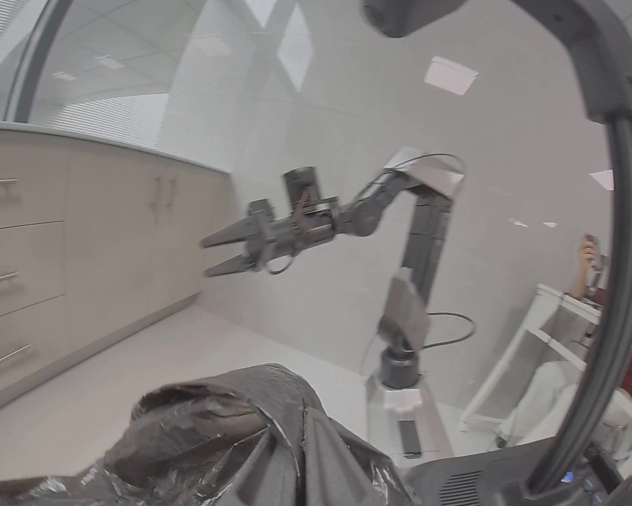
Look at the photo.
the camera and pixel [120, 268] more than 1000mm apart? (yes/no)
Answer: No
Report the depth difference of pixel [465, 256] with respect to pixel [151, 193]. Reply in plain English.
Answer: 256mm.
Camera-to-pixel [360, 405] range? Reply in plain English.
Answer: Approximately 951mm.
Where along the depth axis is pixel [471, 172], counting from the camera? Reply in plain English.
Answer: I'd estimate 975mm.
Find the distance between pixel [246, 141] and the camera. Reply in plain English.
Answer: About 1162mm from the camera.
Now find how far pixel [360, 405] is from pixel [151, 193]. Reply in plain English.
Answer: Around 1219mm.
